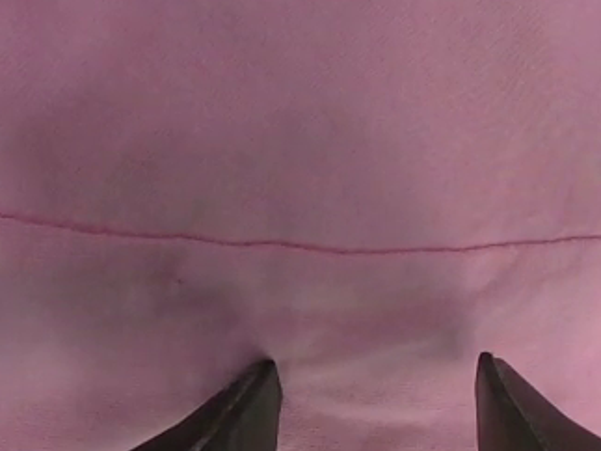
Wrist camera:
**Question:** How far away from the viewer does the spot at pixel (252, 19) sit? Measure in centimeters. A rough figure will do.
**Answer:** approx. 12 centimeters

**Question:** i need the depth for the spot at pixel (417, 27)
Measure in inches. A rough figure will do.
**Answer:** approx. 5 inches

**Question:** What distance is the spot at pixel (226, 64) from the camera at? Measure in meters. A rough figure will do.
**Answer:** approx. 0.12 meters

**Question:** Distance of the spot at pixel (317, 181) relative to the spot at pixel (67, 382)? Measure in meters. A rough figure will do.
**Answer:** approx. 0.06 meters

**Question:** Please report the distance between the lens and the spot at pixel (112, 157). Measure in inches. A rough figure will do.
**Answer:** approx. 5 inches

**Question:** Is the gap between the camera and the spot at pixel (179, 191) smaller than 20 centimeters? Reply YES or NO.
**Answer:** YES

